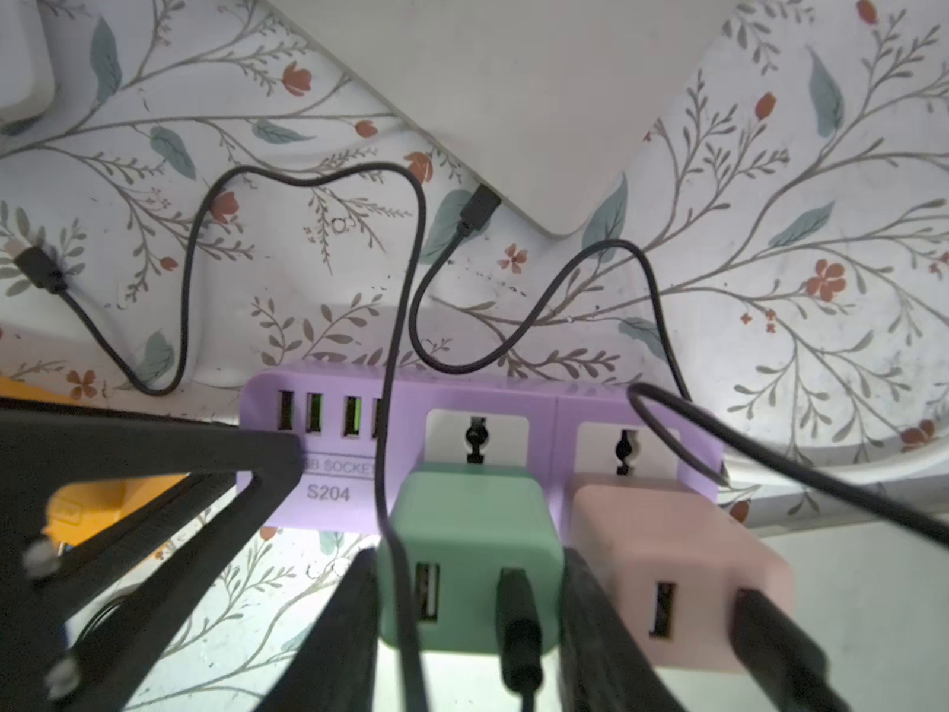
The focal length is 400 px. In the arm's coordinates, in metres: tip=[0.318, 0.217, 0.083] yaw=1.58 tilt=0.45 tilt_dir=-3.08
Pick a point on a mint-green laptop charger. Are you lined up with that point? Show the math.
Mint-green laptop charger: pixel (472, 524)
Going straight down, the gripper lands at: (470, 576)
Gap right in the picture ≈ 0.000 m
Gap up in the picture ≈ 0.013 m
Picture right, in the arm's axes = (cos(yaw), sin(yaw)) = (cos(1.58), sin(1.58)) = (-0.009, 1.000)
Picture up, in the arm's axes = (-sin(yaw), cos(yaw)) = (-1.000, -0.009)
Move = gap right · picture right + gap up · picture up = 0.000 · (-0.009, 1.000) + 0.013 · (-1.000, -0.009) = (-0.013, 0.000) m
Goal = tip + move = (0.318, 0.217) + (-0.013, 0.000) = (0.305, 0.217) m
Distance to move = √((-0.013)² + 0.000²) = 0.013 m
Lined up (within 0.02 m)? 0.013 < 0.02, so yes
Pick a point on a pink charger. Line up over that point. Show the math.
Pink charger: pixel (674, 573)
Going straight down, the gripper lands at: (470, 576)
Gap right in the picture ≈ 0.047 m
Gap up in the picture ≈ 0.003 m
Picture right, in the arm's axes = (cos(yaw), sin(yaw)) = (cos(1.58), sin(1.58)) = (-0.009, 1.000)
Picture up, in the arm's axes = (-sin(yaw), cos(yaw)) = (-1.000, -0.009)
Move = gap right · picture right + gap up · picture up = 0.047 · (-0.009, 1.000) + 0.003 · (-1.000, -0.009) = (-0.003, 0.047) m
Goal = tip + move = (0.318, 0.217) + (-0.003, 0.047) = (0.315, 0.264) m
Distance to move = √((-0.003)² + 0.047²) = 0.047 m
Already lined up (within 0.02 m)? 0.047 ≥ 0.02, so no
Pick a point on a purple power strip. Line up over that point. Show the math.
Purple power strip: pixel (545, 400)
Going straight down, the gripper lands at: (470, 576)
Gap right in the picture ≈ 0.023 m
Gap up in the picture ≈ 0.035 m
Picture right, in the arm's axes = (cos(yaw), sin(yaw)) = (cos(1.58), sin(1.58)) = (-0.009, 1.000)
Picture up, in the arm's axes = (-sin(yaw), cos(yaw)) = (-1.000, -0.009)
Move = gap right · picture right + gap up · picture up = 0.023 · (-0.009, 1.000) + 0.035 · (-1.000, -0.009) = (-0.035, 0.023) m
Goal = tip + move = (0.318, 0.217) + (-0.035, 0.023) = (0.283, 0.240) m
Distance to move = √((-0.035)² + 0.023²) = 0.042 m
Already lined up (within 0.02 m)? 0.042 ≥ 0.02, so no
